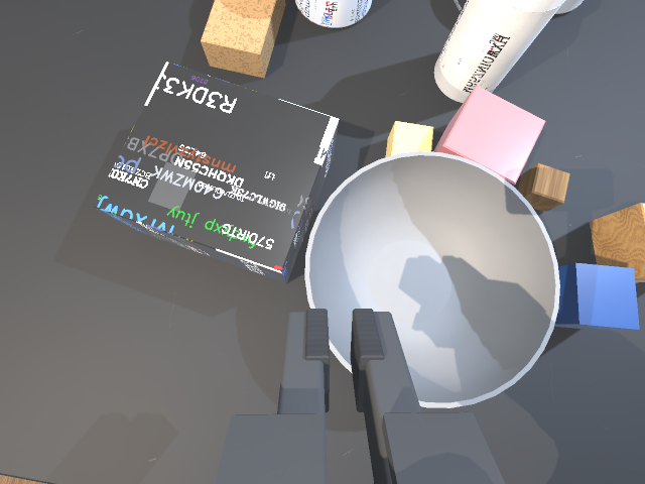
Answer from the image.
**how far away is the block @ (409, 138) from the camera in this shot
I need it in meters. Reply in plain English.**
The distance from the camera to the block @ (409, 138) is 0.30 m.

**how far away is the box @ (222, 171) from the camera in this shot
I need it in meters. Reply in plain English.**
The distance from the camera to the box @ (222, 171) is 0.25 m.

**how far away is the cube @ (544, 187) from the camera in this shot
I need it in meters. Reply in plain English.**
The distance from the camera to the cube @ (544, 187) is 0.30 m.

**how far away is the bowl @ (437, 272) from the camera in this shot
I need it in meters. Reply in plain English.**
The distance from the camera to the bowl @ (437, 272) is 0.30 m.

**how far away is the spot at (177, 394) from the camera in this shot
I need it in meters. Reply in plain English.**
The distance from the camera to the spot at (177, 394) is 0.28 m.

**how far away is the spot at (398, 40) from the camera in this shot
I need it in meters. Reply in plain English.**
The distance from the camera to the spot at (398, 40) is 0.35 m.

